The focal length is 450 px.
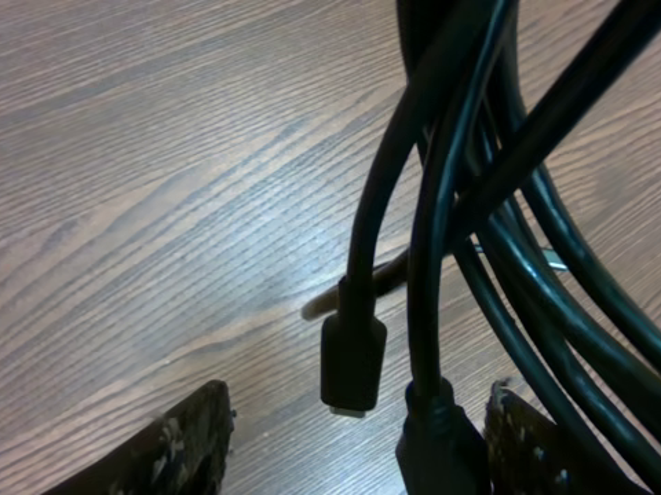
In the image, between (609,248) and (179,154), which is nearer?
(179,154)

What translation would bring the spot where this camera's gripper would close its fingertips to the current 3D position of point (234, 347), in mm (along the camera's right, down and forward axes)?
(-76, 40, 241)

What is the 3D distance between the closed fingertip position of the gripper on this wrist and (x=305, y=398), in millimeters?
255

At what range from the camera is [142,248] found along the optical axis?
1.112 ft

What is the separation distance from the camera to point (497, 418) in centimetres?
8.4

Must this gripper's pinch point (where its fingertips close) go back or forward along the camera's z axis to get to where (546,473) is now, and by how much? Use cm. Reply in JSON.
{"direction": "back", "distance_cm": 3.1}

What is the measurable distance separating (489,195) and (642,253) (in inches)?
16.17

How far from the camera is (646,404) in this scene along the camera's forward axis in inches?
2.95

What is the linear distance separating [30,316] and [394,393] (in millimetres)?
265

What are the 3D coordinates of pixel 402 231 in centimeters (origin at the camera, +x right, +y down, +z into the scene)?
(6.0, -1.3, 36.9)

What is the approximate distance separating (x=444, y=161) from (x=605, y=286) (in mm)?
48

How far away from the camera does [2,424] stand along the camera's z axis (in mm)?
308

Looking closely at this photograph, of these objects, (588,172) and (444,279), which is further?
(588,172)

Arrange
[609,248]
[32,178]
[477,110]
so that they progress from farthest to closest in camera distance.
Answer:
1. [609,248]
2. [32,178]
3. [477,110]

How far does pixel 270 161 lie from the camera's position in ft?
1.192

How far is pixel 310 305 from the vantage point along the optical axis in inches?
13.70

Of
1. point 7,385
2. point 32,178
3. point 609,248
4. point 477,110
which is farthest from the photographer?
point 609,248

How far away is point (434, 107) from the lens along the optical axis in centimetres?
8.0

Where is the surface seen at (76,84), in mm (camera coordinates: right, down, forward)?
(-192, -124, 353)

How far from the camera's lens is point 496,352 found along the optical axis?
1.190 ft

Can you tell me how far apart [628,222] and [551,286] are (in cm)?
39.8

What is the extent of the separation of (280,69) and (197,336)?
0.739 feet

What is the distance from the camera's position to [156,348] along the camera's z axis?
1.077 feet

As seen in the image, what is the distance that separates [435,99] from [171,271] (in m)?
0.296

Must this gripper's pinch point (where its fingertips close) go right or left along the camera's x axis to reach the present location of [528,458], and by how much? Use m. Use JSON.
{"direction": "right", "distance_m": 0.026}

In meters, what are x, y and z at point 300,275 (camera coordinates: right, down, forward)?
(-0.022, 0.022, 0.351)

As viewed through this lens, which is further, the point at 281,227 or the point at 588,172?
the point at 588,172
